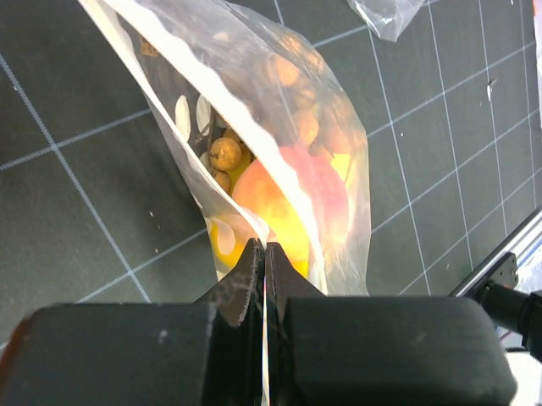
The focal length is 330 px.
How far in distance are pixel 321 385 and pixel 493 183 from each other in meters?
0.599

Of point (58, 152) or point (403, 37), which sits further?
point (403, 37)

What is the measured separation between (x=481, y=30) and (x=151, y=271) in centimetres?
51.1

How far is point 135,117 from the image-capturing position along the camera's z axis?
249 mm

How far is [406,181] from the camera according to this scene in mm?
413

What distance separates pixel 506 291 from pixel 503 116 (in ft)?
0.878

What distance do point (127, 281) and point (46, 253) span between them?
6.0 centimetres

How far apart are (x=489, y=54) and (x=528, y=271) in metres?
0.411

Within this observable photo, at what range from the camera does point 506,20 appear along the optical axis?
0.471 metres

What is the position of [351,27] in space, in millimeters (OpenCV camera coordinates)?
(82, -181, 337)

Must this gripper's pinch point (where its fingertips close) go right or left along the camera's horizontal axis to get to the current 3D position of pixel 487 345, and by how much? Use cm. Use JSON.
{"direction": "right", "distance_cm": 2.4}

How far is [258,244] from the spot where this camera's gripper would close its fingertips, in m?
0.021

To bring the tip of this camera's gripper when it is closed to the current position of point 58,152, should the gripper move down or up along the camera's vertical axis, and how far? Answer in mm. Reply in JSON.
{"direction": "up", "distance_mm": 54}

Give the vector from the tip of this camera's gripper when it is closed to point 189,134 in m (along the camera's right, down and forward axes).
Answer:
(-0.043, -0.058, 0.038)

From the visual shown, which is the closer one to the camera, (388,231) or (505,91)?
(388,231)

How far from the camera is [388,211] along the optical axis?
0.404 metres

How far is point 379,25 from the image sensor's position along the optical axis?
343 mm

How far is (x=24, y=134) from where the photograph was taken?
217mm

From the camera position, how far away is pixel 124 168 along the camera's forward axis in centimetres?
25.1

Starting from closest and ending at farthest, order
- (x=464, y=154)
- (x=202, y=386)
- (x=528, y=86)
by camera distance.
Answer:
(x=202, y=386)
(x=464, y=154)
(x=528, y=86)

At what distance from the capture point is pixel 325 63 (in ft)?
1.066

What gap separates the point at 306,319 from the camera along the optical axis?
0.108 ft

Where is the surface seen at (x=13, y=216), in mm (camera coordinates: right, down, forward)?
(-173, 8, 220)

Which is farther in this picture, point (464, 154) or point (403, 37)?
point (464, 154)

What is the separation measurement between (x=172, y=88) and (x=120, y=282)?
16.2cm

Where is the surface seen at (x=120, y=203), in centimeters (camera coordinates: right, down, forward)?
(-11.5, -0.1, 25.3)

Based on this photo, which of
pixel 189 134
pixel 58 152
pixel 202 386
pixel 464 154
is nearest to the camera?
pixel 202 386
